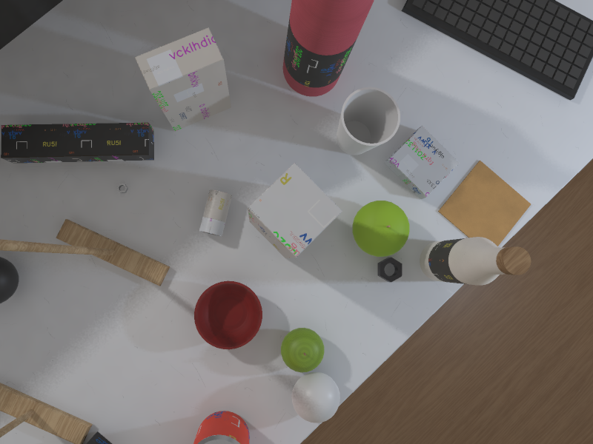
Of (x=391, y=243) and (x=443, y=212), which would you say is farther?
(x=443, y=212)

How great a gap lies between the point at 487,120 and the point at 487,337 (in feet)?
2.903

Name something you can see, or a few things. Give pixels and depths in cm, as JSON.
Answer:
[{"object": "battery", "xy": [216, 212], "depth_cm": 71.4}, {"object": "bottle", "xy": [471, 260], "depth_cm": 60.3}, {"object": "nut", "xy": [396, 267], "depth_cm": 74.8}, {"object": "ball", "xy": [316, 397], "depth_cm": 67.2}]

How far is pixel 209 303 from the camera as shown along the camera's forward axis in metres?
0.725

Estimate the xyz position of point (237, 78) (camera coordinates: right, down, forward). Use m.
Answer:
(-0.088, -0.216, 0.765)

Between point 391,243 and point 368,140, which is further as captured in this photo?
point 368,140

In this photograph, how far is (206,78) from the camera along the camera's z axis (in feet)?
1.999

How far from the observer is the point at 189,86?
61.2cm

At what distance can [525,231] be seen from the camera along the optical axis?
1514 mm

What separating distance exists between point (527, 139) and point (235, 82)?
1.507 feet

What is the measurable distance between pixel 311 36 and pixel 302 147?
211 millimetres

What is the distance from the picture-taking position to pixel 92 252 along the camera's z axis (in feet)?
2.028

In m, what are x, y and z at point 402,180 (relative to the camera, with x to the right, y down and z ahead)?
(0.159, -0.063, 0.769)

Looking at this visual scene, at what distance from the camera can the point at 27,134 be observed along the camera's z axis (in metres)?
0.696

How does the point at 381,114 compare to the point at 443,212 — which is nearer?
the point at 381,114

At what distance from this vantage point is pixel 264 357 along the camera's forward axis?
0.736 m

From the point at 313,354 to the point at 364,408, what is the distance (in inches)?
33.10

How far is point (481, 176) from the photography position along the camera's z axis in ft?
2.560
